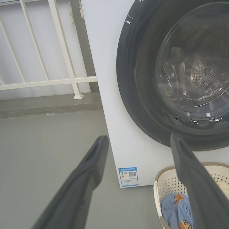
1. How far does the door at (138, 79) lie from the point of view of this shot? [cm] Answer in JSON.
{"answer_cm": 38.8}
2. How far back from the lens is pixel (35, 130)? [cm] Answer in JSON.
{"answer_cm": 117.0}
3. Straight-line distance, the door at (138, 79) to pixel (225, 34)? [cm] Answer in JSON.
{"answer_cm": 26.2}
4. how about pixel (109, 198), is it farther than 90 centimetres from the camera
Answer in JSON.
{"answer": false}
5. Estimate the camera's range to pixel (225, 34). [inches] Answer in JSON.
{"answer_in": 14.2}
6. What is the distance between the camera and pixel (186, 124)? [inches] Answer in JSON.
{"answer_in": 17.5}
